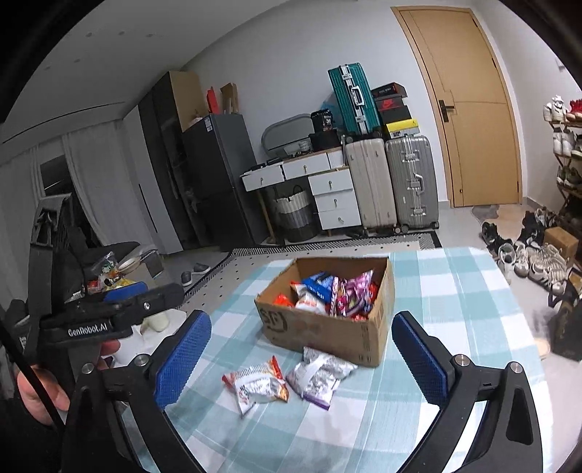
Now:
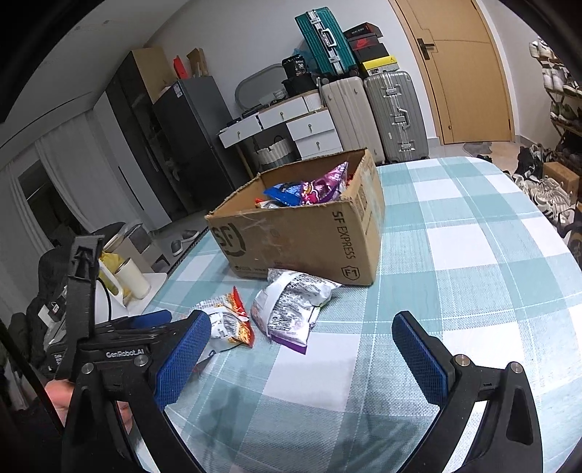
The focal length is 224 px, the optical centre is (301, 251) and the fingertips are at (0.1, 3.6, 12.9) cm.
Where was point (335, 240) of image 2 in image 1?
[358, 340]
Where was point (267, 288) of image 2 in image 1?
[307, 366]
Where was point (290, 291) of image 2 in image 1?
[322, 369]
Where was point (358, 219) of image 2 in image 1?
[377, 328]
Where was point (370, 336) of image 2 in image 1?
[373, 402]
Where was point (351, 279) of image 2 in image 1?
[364, 362]
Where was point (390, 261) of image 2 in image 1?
[392, 349]
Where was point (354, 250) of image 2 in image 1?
[370, 347]
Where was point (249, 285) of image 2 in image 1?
[282, 353]
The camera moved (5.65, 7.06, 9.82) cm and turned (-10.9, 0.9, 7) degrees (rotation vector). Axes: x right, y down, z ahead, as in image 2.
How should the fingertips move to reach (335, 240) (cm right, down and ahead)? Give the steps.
In image 1: (358, 340)
Lens distortion: too large to triangulate
Depth: about 22.3 cm
Right of the camera = (x - centre x) * depth / focal length = (335 - 301) * 22.3 / 224 = 3.4 cm
Down from the camera = (y - centre y) * depth / focal length = (240 - 251) * 22.3 / 224 = -1.1 cm
From the fingertips = (right, down, depth) - fingertips = (3.4, -1.1, 22.3) - (0.1, 3.6, 12.9) = (3.3, -4.7, 9.4) cm
Would closing now pinch that exact spot? no
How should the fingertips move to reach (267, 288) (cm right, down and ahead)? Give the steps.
In image 1: (307, 366)
Lens distortion: small
With the camera's turn undone = (307, 366) rotated by (10.9, -0.9, -7) degrees = (314, 315)
Shift in x = 314 - 267 = 47 px
Pixels from centre = 314 - 301 = 13 px
Depth = (focal length * move right - pixels from centre * move ahead) / shift = (224 * 5.65 - 13 * 9.82) / 47 = (1265.6 - 127.66) / 47 = 1137.94 / 47 = 24.2 cm
Right of the camera: about -3.7 cm
Down from the camera: about 4.2 cm
From the fingertips = (right, down, depth) - fingertips = (-3.7, 4.2, 24.2) - (0.1, 3.6, 12.9) = (-3.8, 0.6, 11.3) cm
Would closing now pinch that exact spot? no
